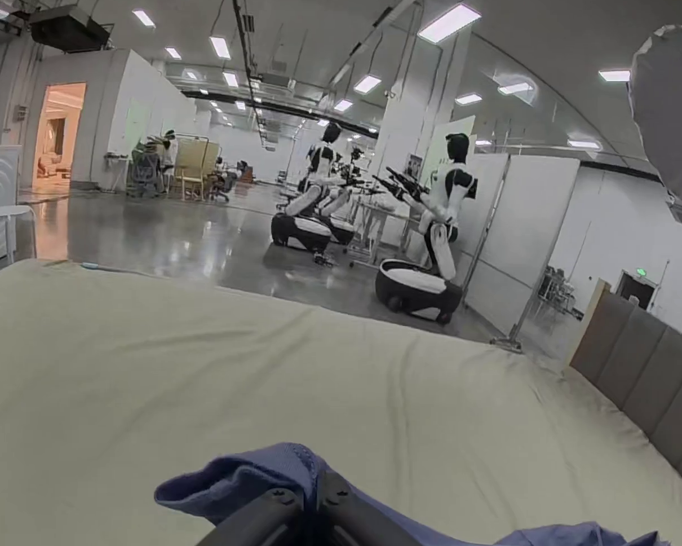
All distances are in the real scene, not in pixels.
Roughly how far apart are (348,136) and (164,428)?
8734 millimetres

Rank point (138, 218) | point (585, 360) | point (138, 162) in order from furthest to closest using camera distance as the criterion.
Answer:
point (138, 162) → point (138, 218) → point (585, 360)

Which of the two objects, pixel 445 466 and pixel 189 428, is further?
pixel 445 466

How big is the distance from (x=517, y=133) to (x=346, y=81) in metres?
5.391

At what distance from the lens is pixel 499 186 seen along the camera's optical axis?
127.29 inches

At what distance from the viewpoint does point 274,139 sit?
765.7cm

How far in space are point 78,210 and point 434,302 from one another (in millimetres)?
4735

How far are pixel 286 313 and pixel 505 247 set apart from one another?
291.3 cm

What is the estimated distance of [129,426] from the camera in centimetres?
28.2

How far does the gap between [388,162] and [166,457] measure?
20.324 feet

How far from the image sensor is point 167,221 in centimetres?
391.4

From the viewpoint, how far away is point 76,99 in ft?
15.769

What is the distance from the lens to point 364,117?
8.042 m

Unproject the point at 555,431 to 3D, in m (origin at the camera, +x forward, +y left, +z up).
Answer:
(0.550, -0.488, -0.320)

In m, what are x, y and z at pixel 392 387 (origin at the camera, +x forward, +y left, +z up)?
(0.552, -0.096, -0.205)

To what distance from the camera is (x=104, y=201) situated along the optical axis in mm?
4449

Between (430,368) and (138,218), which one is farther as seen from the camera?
(138,218)

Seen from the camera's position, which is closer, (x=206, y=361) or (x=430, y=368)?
(x=206, y=361)

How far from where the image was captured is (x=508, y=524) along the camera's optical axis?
0.288m

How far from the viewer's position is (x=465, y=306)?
3.521 m

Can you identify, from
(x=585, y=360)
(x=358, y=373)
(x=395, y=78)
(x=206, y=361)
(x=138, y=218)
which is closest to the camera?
(x=206, y=361)

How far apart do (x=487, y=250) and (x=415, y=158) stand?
309.1 centimetres

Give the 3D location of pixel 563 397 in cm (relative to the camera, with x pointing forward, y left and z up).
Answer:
(75.4, -66.7, -32.6)
